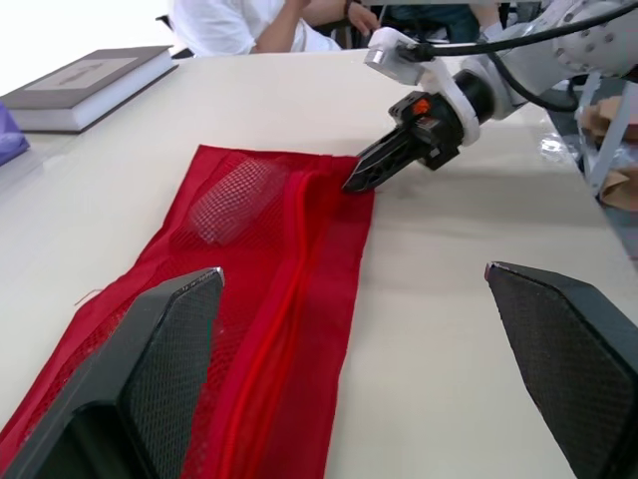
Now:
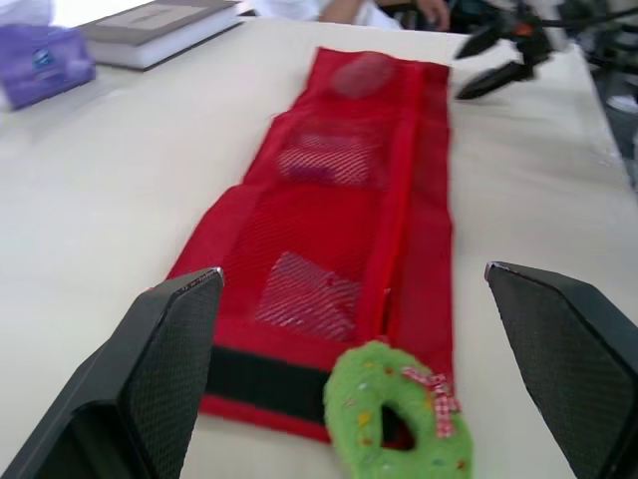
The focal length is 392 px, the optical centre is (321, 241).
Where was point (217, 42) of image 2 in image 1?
[154, 91]
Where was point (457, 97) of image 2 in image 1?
hidden
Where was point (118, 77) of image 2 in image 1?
[53, 143]
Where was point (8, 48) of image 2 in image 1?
out of view
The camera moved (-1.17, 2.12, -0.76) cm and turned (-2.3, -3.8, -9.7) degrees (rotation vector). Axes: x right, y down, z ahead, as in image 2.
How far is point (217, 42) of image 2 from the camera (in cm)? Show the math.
In image 1: (154, 91)
Lens distortion: small
Corrected for the turn = (154, 91) rotated by (2.3, 3.8, 9.7) degrees = (210, 53)
Parallax in y = 53 − 42 = 11 px
Pixels from centre = 53 − 241 = -188 px
Depth = (focal length × move down − pixels from centre × move ahead) ÷ parallax = (392 × 2.12 − (-188) × (-0.76)) ÷ 11 = (831.04 − 142.88) ÷ 11 = 688.16 ÷ 11 = 62.6 cm
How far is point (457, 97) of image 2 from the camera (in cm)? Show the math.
In image 1: hidden, so can't triangulate
Depth by eye ≈ 44.3 cm
